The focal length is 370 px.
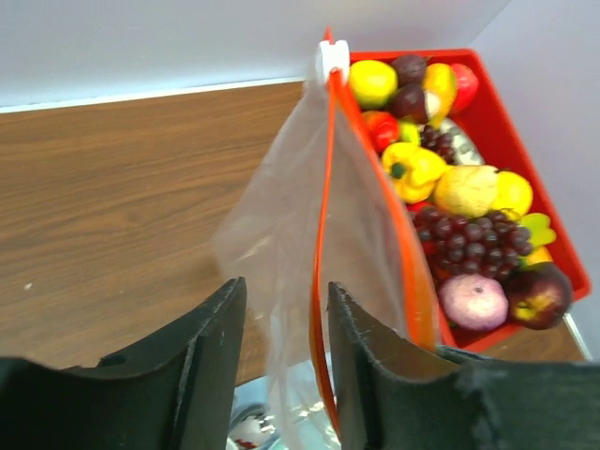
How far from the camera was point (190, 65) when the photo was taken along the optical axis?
0.489 meters

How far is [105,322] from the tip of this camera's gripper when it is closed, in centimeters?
32.5

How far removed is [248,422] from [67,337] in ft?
0.677

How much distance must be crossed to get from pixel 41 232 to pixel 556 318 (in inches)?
23.53

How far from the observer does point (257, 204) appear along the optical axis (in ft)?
1.591

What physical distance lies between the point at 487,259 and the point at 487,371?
449mm

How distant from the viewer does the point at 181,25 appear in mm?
424

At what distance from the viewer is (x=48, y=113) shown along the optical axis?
43.2cm

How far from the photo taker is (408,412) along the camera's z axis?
4.8 centimetres

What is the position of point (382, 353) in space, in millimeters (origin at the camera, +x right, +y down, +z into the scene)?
(16, 27, 78)

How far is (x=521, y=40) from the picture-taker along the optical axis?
62.5 cm

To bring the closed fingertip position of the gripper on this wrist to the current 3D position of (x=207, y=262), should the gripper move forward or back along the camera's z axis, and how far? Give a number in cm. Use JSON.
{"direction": "forward", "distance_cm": 29.4}

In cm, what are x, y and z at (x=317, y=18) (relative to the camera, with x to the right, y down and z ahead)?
(1.5, -28.5, 49.3)

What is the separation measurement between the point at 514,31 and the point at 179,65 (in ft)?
1.864

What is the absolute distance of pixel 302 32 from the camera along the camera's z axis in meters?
0.509

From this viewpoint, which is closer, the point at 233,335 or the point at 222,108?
the point at 233,335

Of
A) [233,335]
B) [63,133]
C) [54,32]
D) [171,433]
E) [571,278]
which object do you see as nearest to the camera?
[171,433]

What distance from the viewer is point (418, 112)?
492 mm

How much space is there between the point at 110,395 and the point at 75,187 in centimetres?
44.9

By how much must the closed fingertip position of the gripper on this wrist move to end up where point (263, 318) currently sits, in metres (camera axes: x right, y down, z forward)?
(-0.043, 0.085, 0.295)

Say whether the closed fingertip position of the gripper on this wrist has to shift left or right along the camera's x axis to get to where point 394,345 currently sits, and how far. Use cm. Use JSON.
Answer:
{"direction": "right", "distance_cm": 2.8}

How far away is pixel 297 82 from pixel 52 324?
45.6 centimetres

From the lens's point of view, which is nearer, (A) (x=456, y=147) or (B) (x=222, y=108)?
(B) (x=222, y=108)

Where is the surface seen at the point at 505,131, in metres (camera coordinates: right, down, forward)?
(0.328, -0.158, 0.594)

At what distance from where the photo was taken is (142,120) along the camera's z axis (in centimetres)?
46.9

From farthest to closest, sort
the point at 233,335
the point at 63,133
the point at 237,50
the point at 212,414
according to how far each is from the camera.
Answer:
the point at 237,50 > the point at 63,133 > the point at 233,335 > the point at 212,414
